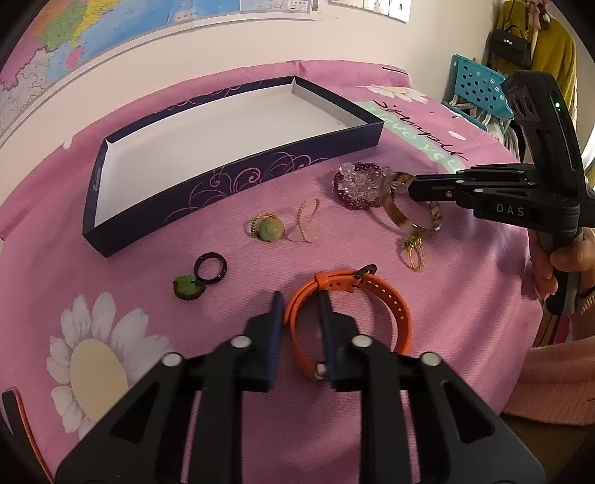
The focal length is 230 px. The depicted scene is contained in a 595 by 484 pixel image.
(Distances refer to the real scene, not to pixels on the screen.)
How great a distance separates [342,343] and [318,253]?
2.99 inches

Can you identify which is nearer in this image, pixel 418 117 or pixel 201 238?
pixel 201 238

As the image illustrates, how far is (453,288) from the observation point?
13.4cm

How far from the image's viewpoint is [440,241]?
0.519 ft

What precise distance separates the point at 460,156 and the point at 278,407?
33.9 centimetres

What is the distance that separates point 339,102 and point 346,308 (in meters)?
0.248

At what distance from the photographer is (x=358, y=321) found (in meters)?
0.123

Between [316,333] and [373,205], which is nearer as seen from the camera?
[316,333]

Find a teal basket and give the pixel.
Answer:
[475,89]

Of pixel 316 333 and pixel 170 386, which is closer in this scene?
pixel 170 386

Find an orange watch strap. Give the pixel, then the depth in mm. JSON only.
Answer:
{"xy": [391, 298], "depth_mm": 121}

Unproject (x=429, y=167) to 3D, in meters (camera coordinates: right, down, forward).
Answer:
(0.144, -0.081, 0.215)

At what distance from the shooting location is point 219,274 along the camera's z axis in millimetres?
133

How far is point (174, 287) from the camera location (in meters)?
0.119

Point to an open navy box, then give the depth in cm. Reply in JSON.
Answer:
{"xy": [238, 178], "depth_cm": 16.6}

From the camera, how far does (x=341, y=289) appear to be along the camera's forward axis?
0.131 metres

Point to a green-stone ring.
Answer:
(268,229)

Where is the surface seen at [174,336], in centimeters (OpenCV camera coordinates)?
(-7.3, 5.6, 11.0)

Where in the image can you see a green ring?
(187, 288)

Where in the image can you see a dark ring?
(211, 268)

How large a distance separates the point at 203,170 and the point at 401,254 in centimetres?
18.2

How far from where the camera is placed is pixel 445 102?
0.634 metres

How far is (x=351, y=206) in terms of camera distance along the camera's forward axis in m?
0.172
